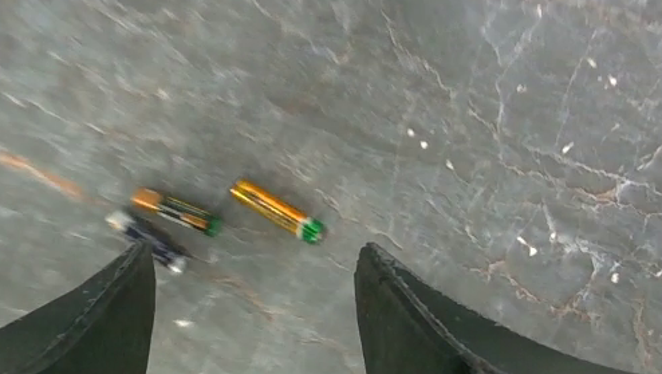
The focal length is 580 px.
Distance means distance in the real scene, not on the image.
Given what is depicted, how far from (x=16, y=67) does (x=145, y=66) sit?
0.232 ft

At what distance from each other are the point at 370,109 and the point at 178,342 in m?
0.134

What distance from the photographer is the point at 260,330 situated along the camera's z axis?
25.2cm

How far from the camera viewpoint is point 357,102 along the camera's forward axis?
0.839ft

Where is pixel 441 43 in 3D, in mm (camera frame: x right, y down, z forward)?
(46, -61, 254)

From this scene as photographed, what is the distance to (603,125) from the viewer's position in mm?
244

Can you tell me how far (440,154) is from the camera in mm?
250

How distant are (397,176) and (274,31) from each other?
8.6 cm

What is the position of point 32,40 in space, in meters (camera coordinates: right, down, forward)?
(-0.150, -0.074, 0.276)

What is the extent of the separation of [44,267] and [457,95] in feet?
0.676

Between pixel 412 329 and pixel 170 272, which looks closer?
pixel 412 329

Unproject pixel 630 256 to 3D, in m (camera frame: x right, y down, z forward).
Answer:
(0.115, 0.027, 0.239)

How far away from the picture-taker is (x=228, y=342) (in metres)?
0.253

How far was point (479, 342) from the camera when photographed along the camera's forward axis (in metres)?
0.087

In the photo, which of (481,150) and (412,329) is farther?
(481,150)

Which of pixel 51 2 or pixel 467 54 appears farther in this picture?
pixel 51 2

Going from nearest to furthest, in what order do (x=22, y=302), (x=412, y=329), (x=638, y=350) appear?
(x=412, y=329) → (x=638, y=350) → (x=22, y=302)

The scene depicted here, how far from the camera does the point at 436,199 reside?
0.816 ft

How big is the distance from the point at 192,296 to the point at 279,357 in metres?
0.047

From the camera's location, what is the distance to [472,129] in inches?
9.82

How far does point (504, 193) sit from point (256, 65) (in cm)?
12.0

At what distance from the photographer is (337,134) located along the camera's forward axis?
25.6 cm

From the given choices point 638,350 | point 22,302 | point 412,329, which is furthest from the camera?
point 22,302
